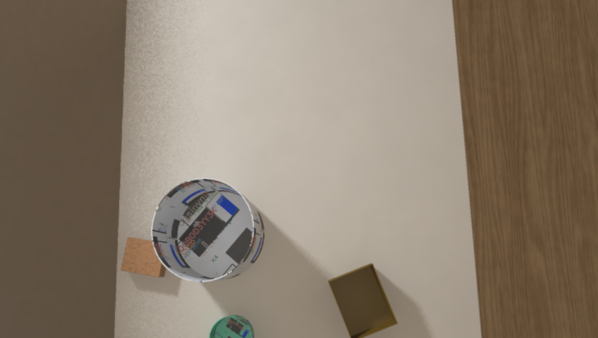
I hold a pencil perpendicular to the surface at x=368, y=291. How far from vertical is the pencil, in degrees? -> 0
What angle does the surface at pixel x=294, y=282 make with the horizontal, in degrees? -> 0
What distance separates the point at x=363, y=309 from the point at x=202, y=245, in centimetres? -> 32.4
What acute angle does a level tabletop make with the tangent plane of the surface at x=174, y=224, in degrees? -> 89
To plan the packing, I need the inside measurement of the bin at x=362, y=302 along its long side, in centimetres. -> 10.6
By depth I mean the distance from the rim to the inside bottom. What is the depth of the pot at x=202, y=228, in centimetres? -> 14.4
